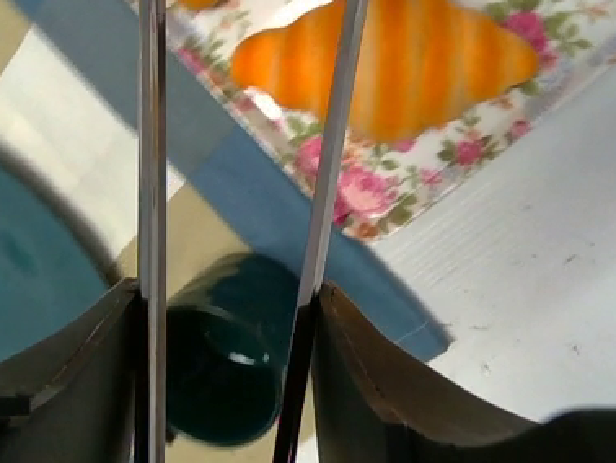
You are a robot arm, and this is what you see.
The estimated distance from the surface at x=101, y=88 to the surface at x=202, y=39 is 7.4 centimetres.
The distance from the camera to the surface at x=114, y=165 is 40.1 centimetres.
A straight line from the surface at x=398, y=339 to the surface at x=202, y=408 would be 12.3 centimetres long.
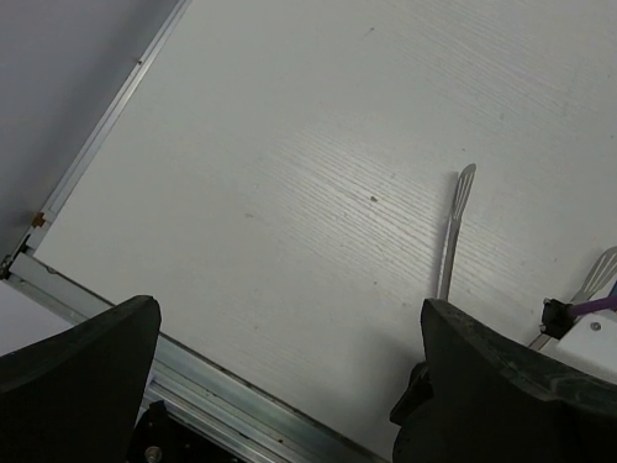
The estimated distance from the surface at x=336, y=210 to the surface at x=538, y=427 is 39.0 centimetres.
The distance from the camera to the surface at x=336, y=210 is 46.4 centimetres.
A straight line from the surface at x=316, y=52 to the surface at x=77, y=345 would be 43.7 centimetres long.
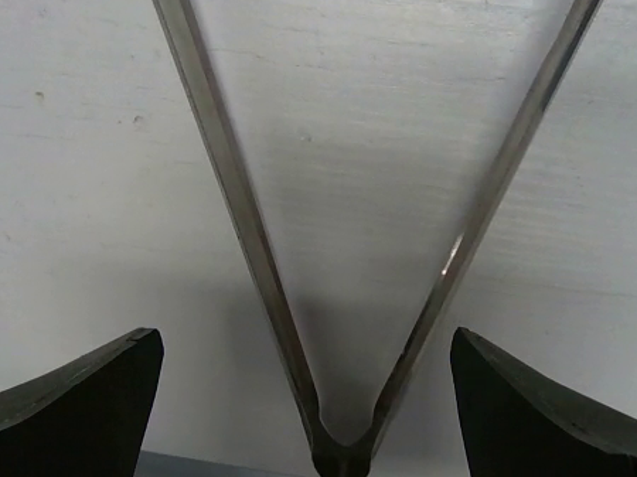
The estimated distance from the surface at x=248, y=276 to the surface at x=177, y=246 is 2.6 centimetres.
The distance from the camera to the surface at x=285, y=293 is 19.1 centimetres.
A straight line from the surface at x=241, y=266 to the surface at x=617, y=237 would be 12.0 centimetres long.
